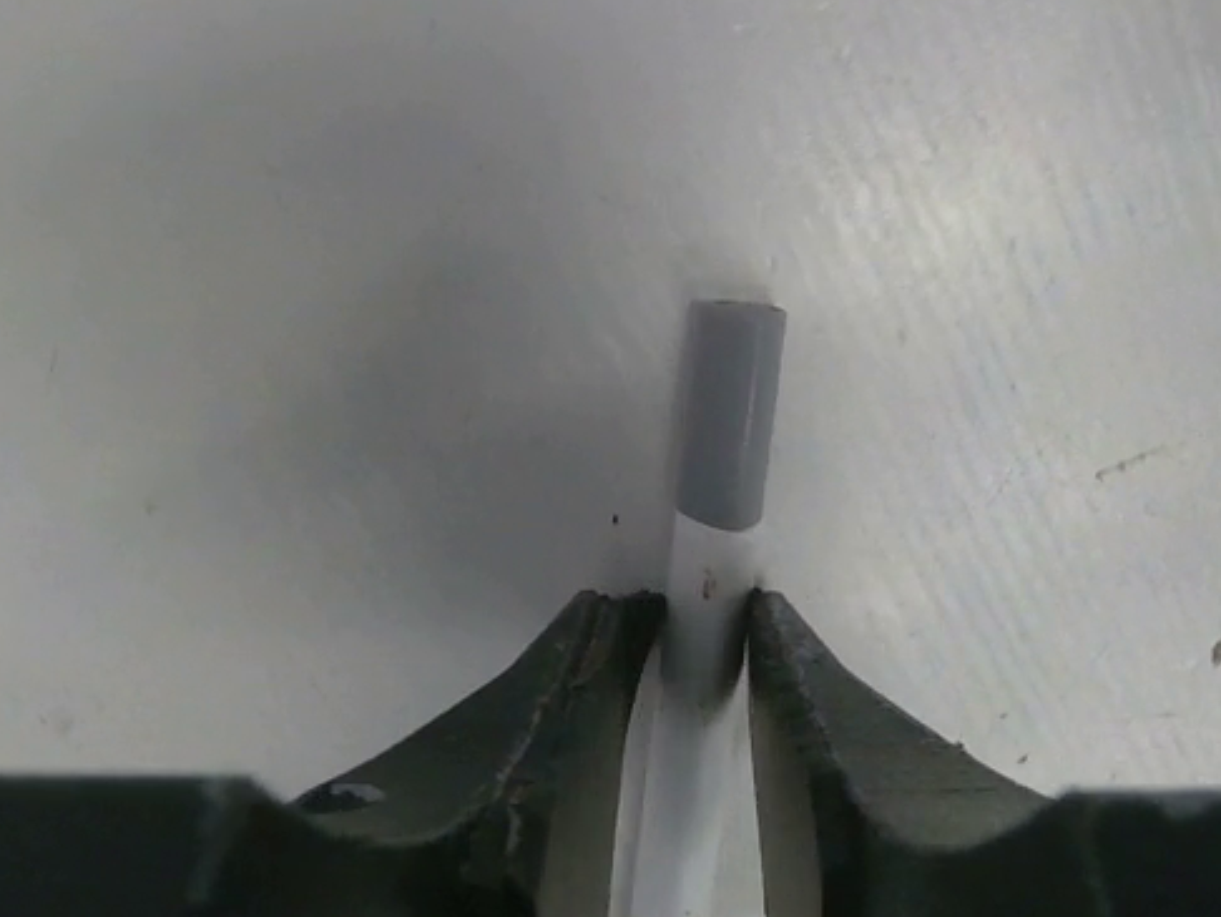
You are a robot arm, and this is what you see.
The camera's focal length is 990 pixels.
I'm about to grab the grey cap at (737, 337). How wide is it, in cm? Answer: about 1.3 cm
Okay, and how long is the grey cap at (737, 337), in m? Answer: about 0.032 m
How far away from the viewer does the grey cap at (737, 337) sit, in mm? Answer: about 138 mm
